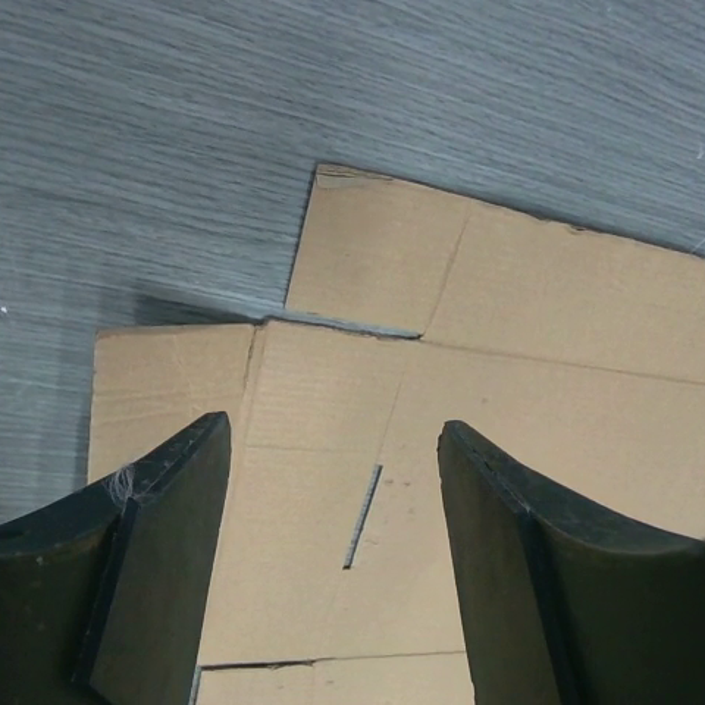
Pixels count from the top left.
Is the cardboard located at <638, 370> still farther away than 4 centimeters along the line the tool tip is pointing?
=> yes
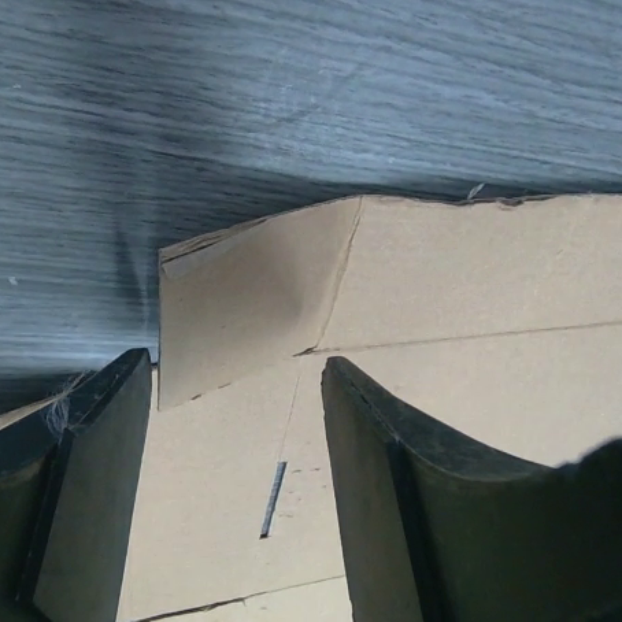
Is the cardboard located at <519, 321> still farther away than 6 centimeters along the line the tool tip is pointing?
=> no
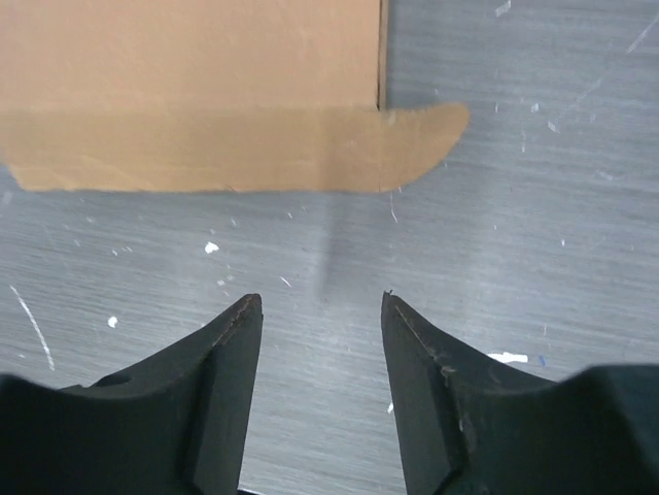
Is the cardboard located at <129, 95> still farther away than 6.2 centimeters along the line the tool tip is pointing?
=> yes
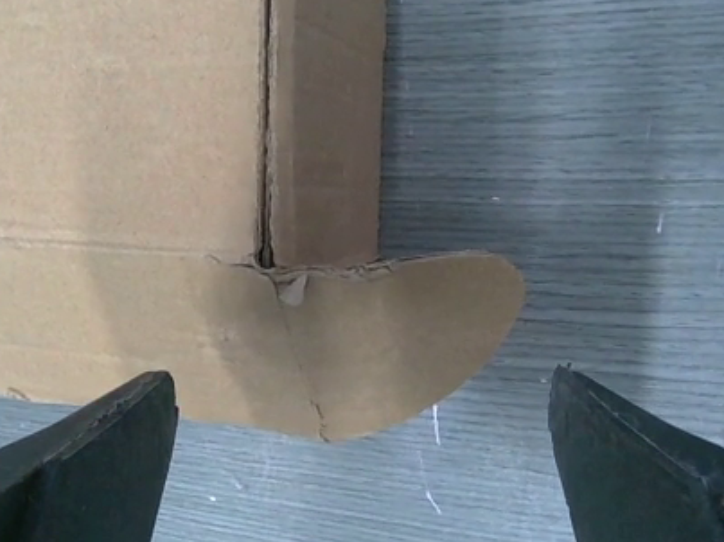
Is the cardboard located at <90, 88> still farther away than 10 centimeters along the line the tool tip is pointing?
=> no
